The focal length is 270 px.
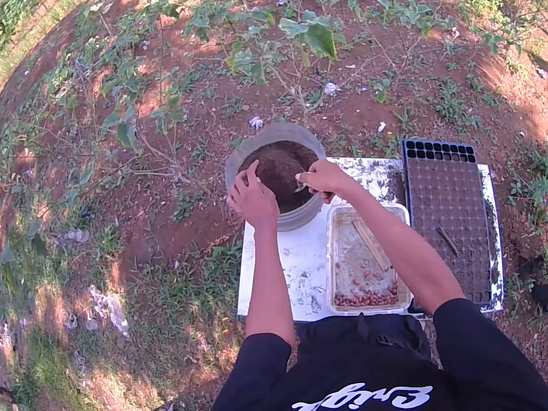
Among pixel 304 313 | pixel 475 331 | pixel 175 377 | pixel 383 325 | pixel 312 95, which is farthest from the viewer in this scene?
pixel 312 95

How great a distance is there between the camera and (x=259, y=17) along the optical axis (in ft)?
2.06

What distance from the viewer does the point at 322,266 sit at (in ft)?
2.41

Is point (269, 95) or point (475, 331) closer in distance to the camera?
point (475, 331)

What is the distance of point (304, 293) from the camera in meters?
0.72

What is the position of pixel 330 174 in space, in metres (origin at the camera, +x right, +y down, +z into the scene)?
(0.106, -0.058, 0.498)

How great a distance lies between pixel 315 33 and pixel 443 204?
23.28 inches

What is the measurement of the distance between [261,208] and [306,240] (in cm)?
25.6

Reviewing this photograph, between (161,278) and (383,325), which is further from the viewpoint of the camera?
(161,278)

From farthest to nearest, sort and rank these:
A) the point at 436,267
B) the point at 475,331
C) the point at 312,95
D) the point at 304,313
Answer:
the point at 312,95 → the point at 304,313 → the point at 436,267 → the point at 475,331

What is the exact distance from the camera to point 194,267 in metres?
1.58

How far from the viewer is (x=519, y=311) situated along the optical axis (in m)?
1.02

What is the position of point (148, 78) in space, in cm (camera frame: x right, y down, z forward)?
(-125.7, -121.1, 221.5)

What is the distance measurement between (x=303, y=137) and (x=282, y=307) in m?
0.41

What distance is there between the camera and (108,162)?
2040mm

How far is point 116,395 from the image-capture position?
1.47 m

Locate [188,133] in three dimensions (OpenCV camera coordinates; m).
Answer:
(-0.657, -0.545, 1.938)

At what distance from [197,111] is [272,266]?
1.82 m

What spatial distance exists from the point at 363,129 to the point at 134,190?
1.75 m

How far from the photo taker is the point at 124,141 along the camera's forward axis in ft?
1.89

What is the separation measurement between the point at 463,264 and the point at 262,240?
567 millimetres

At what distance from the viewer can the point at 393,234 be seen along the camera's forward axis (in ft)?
1.29

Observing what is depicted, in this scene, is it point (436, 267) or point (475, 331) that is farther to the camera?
point (436, 267)
